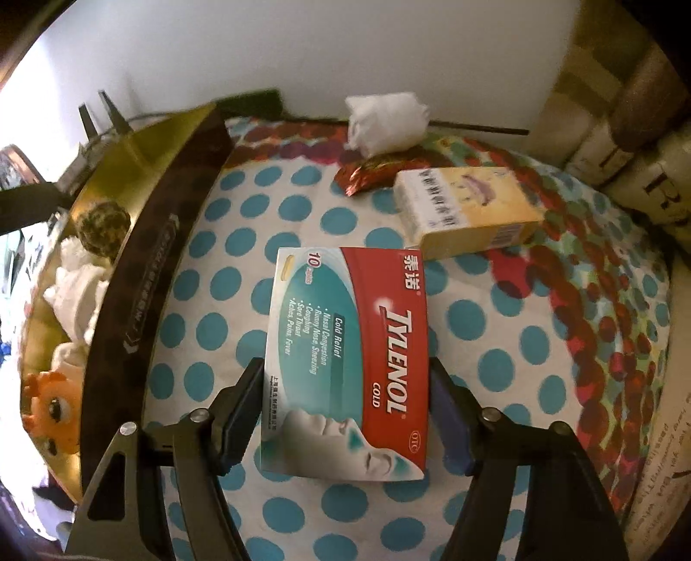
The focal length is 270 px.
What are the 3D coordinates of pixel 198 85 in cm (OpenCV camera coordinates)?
(-18.1, -25.5, 21.4)

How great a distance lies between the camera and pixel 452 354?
5.19 inches

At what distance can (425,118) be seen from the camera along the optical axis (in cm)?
15.6

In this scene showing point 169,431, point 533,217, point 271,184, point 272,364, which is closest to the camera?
point 169,431

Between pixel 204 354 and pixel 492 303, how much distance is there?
0.572 ft

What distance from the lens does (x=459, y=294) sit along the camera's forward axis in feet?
0.474

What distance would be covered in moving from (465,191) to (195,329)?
0.185m

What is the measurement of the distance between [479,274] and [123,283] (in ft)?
0.698

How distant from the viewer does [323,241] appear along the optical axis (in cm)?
16.4

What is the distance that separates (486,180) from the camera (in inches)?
5.59

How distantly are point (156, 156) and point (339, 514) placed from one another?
371 millimetres

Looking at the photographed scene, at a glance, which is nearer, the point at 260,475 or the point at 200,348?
the point at 260,475

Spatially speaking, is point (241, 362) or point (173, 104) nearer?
point (241, 362)

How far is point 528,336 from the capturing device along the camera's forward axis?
0.427ft

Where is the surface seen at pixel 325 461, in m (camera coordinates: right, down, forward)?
(-0.008, 0.067, 0.089)

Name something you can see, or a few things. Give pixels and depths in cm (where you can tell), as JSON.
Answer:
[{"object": "orange toy", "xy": [52, 414]}, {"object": "Tylenol box", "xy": [346, 302], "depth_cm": 11.1}, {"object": "yellow box", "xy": [467, 212], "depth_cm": 13.2}, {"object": "white crumpled tissue", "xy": [385, 121], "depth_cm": 15.3}, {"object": "red foil wrapper", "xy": [367, 173], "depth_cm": 16.6}, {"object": "mottled brown ball", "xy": [104, 229]}]

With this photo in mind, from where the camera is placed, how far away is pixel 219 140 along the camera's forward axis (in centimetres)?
19.1

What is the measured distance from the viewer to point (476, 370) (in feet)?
0.415
